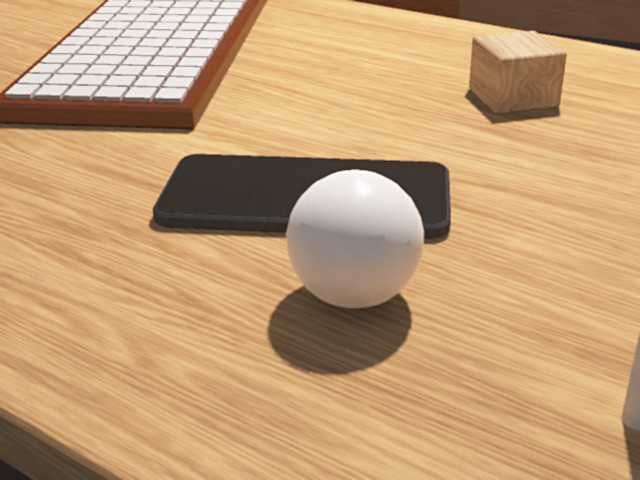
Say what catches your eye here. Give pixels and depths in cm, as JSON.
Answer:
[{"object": "phone", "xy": [279, 186], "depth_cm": 44.6}, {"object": "keyboard", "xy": [133, 65], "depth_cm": 58.2}]

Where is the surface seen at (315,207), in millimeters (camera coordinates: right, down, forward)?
(-2, -13, 341)

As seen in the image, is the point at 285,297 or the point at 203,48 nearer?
the point at 285,297

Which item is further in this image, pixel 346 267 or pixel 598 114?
pixel 598 114

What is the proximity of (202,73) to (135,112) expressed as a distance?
2.62 inches

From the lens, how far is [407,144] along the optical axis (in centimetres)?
50.7

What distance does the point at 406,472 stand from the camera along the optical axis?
288mm

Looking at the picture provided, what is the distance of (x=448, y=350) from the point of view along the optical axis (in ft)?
1.123

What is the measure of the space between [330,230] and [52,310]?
12.7cm

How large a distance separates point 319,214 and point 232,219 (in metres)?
0.092

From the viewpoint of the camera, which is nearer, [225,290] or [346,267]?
[346,267]

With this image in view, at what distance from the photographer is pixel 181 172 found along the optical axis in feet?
1.514

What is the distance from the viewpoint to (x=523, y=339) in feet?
1.141

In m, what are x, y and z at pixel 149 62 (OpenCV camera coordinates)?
(-0.115, -0.120, 0.589)

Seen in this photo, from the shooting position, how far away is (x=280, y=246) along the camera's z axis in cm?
41.1

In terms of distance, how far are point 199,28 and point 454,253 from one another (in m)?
0.329

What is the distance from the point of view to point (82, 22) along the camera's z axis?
673 millimetres

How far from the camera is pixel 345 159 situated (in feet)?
1.548
